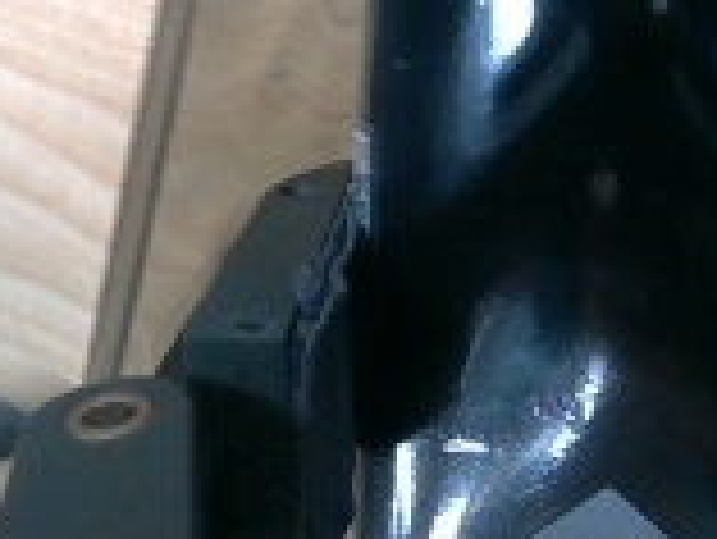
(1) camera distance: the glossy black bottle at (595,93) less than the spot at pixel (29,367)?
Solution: Yes
